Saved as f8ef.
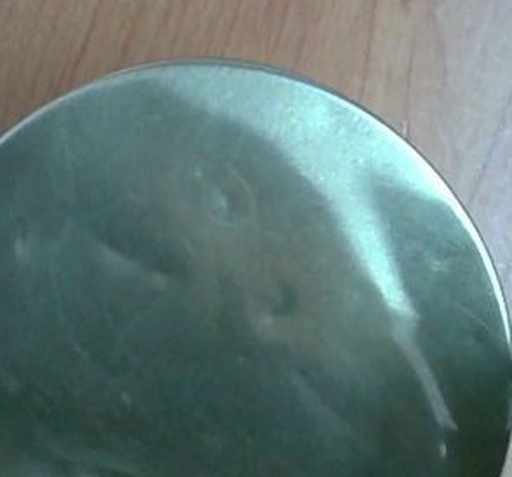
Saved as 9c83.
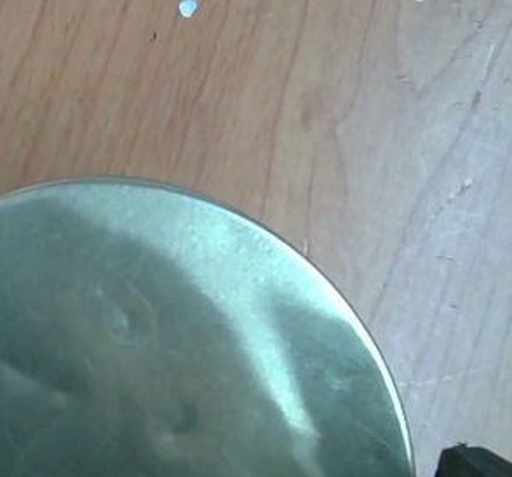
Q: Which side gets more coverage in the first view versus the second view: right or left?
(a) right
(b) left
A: (b) left
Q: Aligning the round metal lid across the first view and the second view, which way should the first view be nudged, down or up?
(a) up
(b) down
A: (b) down
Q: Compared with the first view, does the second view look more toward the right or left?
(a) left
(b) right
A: (b) right
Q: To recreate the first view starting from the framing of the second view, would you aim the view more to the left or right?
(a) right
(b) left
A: (b) left
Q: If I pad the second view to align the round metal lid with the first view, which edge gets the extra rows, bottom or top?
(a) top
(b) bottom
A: (b) bottom
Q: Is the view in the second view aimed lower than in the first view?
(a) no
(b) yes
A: (a) no
